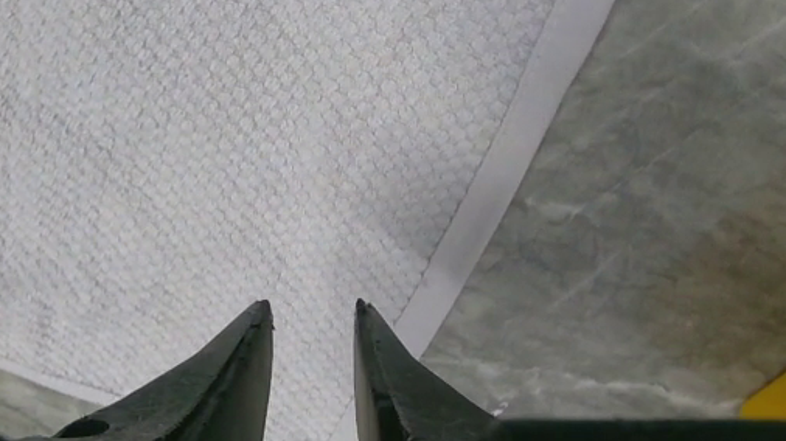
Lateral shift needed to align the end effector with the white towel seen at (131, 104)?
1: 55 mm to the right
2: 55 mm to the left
2: 55 mm to the left
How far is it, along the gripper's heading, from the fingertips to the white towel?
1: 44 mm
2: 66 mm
2: 66 mm
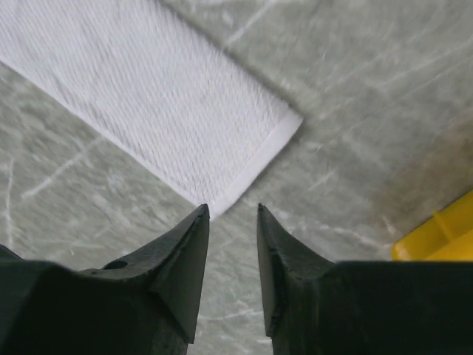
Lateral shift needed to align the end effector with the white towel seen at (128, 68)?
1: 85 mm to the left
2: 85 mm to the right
1: 85 mm to the left
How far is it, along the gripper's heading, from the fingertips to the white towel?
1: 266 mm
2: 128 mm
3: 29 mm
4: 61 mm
2: 128 mm
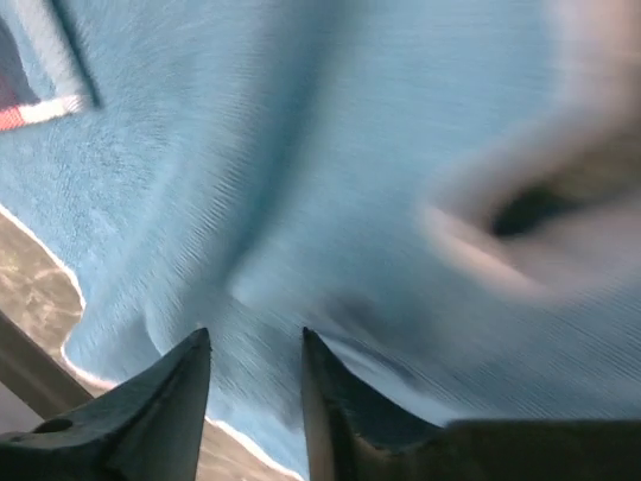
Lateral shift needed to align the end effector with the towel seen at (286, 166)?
10 mm to the right
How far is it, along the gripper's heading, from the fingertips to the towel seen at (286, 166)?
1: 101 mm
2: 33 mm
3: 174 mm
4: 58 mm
2: 33 mm
